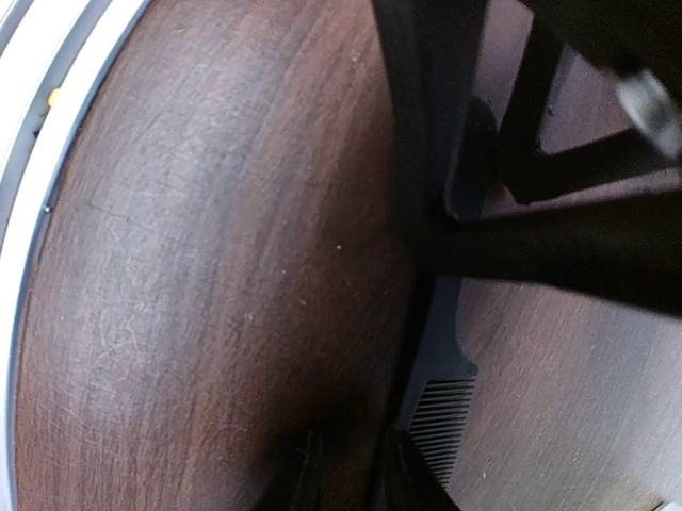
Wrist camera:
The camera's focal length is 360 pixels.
(1) Which one is deeper in the image, the spot at (591, 392) or the spot at (101, 148)?
Solution: The spot at (591, 392)
(2) Which is farther away in this picture, the spot at (49, 186) or the spot at (491, 42)?
Solution: The spot at (491, 42)
(3) How far does the spot at (516, 182) lie from the point of view of this shot?
Solution: 9.4 cm
(4) Please tell me the depth of the spot at (278, 54) as seen from the camera.
Solution: 8.2 cm
(5) Distance of the spot at (303, 228) from the lens?
Solution: 8.8 cm
(6) distance from the spot at (278, 54) to the spot at (101, 148)?
Solution: 5.1 cm
